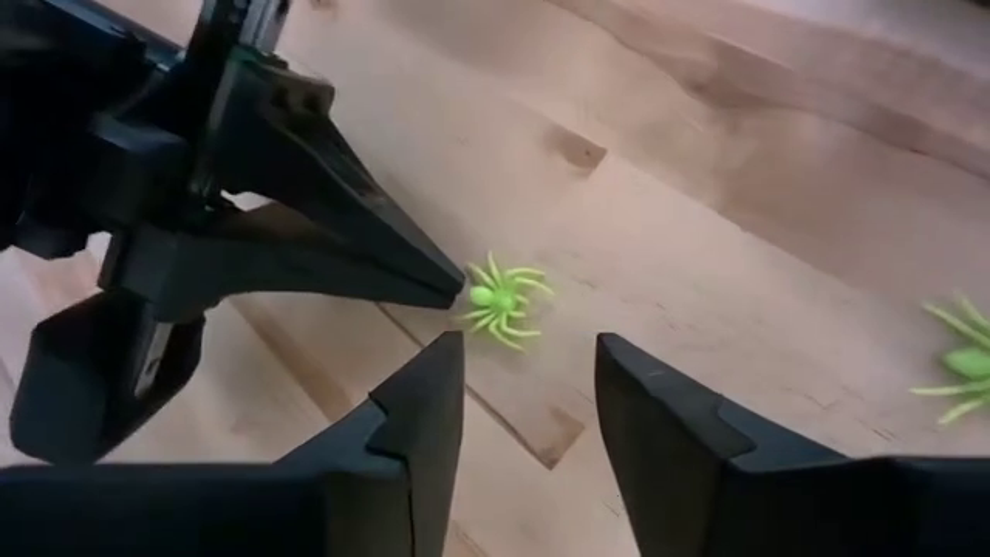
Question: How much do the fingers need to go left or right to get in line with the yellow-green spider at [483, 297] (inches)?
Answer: 0.5 in left

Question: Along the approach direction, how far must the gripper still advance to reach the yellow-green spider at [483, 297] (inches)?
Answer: 2.1 in

